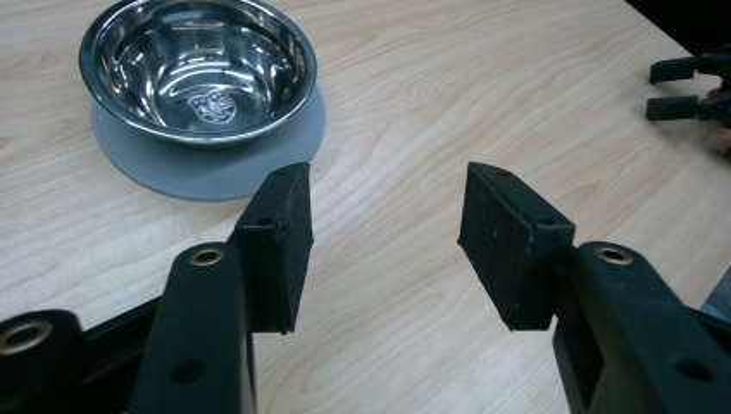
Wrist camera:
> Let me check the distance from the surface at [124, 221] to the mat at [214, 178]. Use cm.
5.8
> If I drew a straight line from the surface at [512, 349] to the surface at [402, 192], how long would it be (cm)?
13.1
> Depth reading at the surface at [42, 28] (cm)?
27.7
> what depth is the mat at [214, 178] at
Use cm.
24.8
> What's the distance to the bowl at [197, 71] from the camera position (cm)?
27.8
